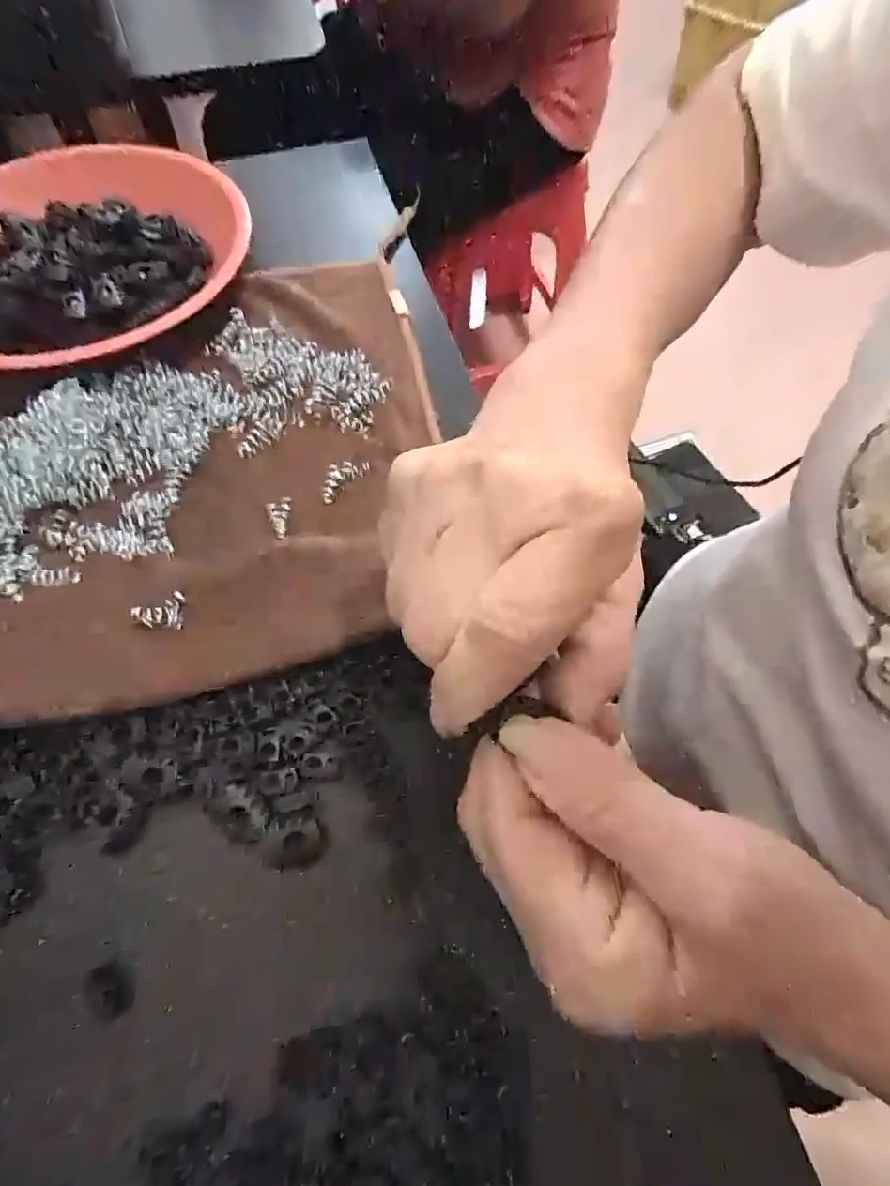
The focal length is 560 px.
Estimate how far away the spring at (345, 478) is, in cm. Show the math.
Opposite edges: (323, 501), (368, 462)
Actual size ≈ 2.9 cm
Size in pixels = √((368 − 323)² + (501 − 462)²) = 60 px
Distance from the camera = focal length × actual size / size in pixels = 560 × 2.9 / 60 = 27.1 cm
